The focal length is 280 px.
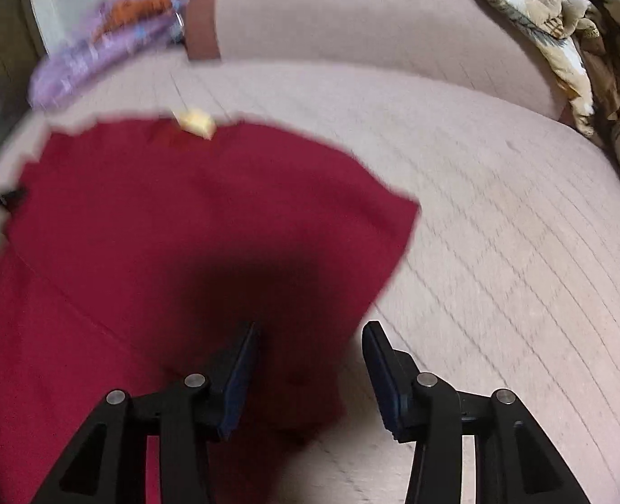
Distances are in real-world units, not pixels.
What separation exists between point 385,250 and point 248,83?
299mm

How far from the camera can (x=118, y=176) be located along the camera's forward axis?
0.718 ft

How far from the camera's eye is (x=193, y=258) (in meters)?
0.164

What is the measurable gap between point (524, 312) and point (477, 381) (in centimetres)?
6.2

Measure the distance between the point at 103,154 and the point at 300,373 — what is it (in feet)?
1.013

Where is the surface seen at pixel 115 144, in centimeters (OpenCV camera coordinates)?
(-22.4, -12.5, 24.8)

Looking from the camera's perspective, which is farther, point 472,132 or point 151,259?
point 472,132

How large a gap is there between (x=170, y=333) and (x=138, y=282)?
4.3 centimetres

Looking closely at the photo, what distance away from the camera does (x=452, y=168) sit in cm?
21.6

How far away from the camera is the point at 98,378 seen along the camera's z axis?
0.127 m

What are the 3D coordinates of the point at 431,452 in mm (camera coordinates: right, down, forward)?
(29, 47, 49)

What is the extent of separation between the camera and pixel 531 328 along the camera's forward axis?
0.458 feet

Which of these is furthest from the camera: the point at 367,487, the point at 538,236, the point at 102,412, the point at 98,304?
the point at 538,236

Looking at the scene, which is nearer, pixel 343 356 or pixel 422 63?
pixel 343 356

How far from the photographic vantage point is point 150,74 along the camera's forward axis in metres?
0.387

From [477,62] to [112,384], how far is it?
565 mm

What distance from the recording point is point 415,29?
297 millimetres

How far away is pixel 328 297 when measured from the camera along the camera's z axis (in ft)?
0.506

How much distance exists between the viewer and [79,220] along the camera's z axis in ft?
0.604

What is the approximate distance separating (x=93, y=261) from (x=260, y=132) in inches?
7.12

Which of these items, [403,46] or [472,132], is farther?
[403,46]

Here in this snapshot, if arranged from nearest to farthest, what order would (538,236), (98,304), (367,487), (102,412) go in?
(102,412)
(367,487)
(98,304)
(538,236)

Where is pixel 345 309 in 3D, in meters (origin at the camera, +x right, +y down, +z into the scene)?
(0.019, 0.032, 0.152)
